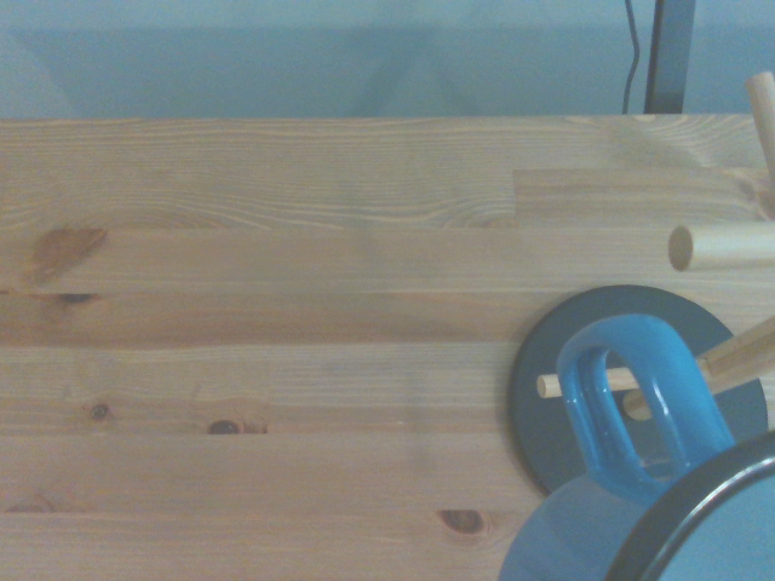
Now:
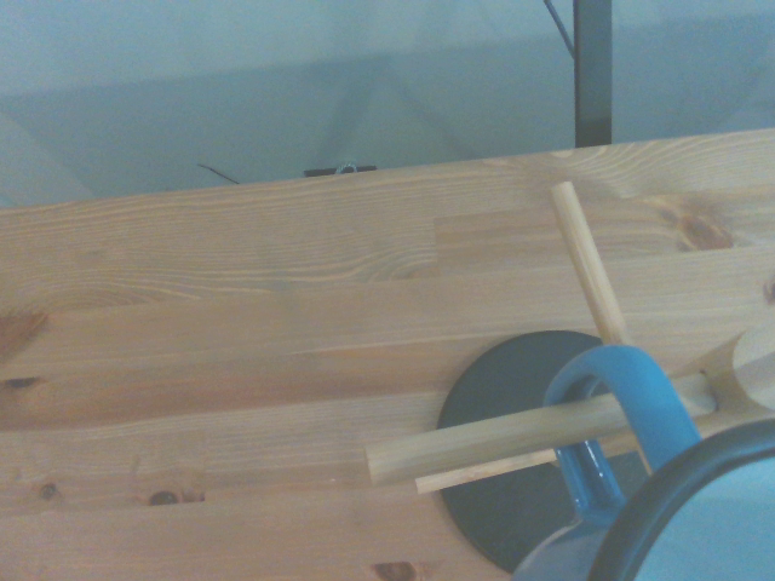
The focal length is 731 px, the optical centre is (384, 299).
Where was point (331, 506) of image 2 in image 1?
[398, 447]
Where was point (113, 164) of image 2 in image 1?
[129, 112]
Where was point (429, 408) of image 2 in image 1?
[501, 358]
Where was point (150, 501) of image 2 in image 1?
[210, 430]
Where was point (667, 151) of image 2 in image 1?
[748, 126]
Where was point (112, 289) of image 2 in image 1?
[176, 212]
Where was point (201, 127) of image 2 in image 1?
[228, 83]
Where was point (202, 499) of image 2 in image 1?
[265, 431]
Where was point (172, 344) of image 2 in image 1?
[238, 272]
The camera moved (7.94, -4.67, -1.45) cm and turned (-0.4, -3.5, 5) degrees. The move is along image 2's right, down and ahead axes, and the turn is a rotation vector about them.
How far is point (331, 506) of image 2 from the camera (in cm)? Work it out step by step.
Match in image 1: (398, 447)
Lens distortion: small
Without the rotation = (398, 447) rotated by (0.4, 3.5, -5) degrees = (455, 438)
Shift in x = 455 - 331 = 124 px
Pixels from centre = 455 - 384 = 71 px
Depth = (focal length * move right - pixels from centre * move ahead) / shift = (731 * 7.94 - 71 * (-1.45)) / 124 = (5804.14 - (-102.95)) / 124 = 5907.09 / 124 = 47.6 cm
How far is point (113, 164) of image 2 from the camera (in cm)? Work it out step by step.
Match in image 1: (129, 112)
Lens distortion: small
Without the rotation = (129, 112) rotated by (0.4, 3.5, -5) degrees = (163, 131)
Shift in x = 163 - 113 = 50 px
Pixels from centre = 163 - 384 = -221 px
Depth = (focal length * move right - pixels from centre * move ahead) / shift = (731 * 7.94 - (-221) * (-1.45)) / 50 = (5804.14 - 320.45) / 50 = 5483.69 / 50 = 109.7 cm
